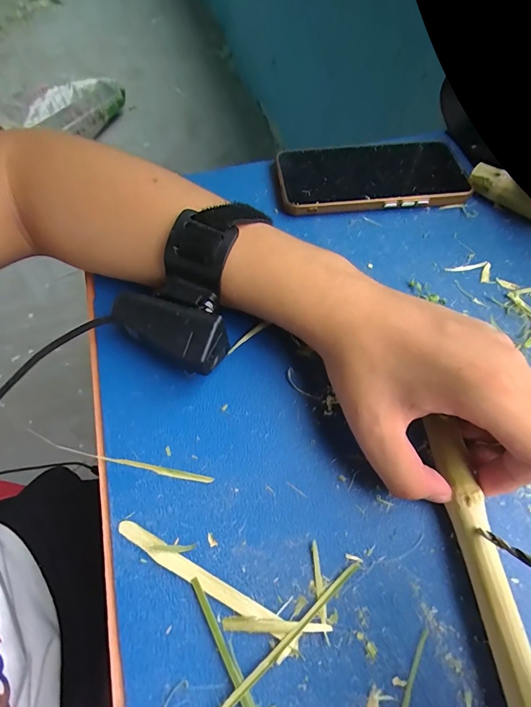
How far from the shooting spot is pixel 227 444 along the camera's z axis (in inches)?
8.46

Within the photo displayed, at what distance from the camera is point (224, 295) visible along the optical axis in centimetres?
22.1

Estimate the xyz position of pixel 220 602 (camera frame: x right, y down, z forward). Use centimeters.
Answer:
(-2.2, 12.2, 17.7)

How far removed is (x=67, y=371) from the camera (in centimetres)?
115.6

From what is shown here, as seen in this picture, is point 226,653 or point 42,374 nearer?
point 226,653

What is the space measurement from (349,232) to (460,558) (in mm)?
235

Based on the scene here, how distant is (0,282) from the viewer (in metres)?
1.15

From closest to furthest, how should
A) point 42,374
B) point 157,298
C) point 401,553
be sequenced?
1. point 401,553
2. point 157,298
3. point 42,374

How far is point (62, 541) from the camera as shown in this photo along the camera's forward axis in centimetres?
48.3

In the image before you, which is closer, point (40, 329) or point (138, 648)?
point (138, 648)

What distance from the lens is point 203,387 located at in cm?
23.1

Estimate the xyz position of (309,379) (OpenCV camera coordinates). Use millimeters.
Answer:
(29, 16, 234)

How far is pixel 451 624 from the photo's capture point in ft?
0.58

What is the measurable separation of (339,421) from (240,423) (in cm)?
6.1

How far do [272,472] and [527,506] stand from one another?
144 mm

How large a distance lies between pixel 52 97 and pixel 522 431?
2093mm

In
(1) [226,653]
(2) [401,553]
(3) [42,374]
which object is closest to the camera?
(1) [226,653]

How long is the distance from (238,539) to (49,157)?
0.853ft

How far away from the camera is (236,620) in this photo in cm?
17.4

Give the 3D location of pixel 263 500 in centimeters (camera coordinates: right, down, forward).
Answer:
(-0.1, 8.1, 20.0)

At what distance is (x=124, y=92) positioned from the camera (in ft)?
5.78

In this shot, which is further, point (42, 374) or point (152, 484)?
point (42, 374)

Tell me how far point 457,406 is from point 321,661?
13.4 centimetres
